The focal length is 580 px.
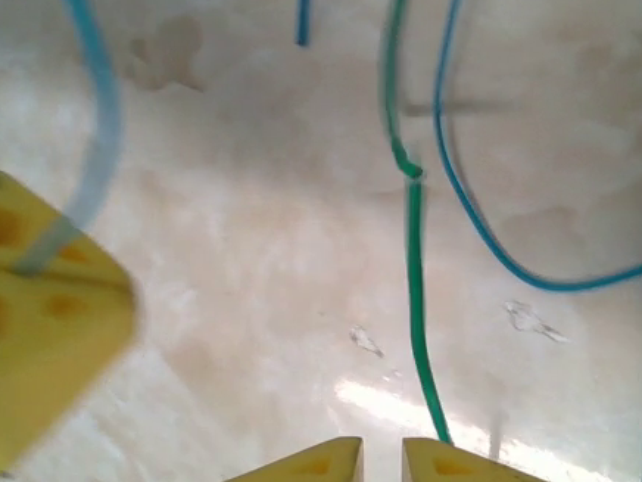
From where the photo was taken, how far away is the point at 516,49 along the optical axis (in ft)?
0.472

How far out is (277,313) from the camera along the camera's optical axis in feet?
0.647

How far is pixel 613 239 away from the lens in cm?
13.3

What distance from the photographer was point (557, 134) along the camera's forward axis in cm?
13.9

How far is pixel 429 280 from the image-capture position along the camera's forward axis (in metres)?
0.163

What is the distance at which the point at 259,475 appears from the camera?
78mm

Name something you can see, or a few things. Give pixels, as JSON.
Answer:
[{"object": "green cable", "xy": [414, 271]}]

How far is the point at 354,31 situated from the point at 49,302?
0.113 metres

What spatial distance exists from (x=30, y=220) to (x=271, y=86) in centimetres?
9.6

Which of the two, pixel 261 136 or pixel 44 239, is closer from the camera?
pixel 44 239

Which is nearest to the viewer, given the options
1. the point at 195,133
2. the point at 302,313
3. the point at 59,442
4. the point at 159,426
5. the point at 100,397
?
the point at 302,313

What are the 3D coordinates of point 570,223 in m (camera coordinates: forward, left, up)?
(0.139, -0.062, 0.004)

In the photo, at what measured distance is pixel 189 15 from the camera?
0.697ft

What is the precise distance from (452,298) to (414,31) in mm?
75

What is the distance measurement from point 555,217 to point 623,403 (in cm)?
4.8

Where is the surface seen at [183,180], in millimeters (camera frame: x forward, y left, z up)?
(220, 50, 22)

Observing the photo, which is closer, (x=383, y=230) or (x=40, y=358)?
(x=40, y=358)

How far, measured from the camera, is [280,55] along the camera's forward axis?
0.189m
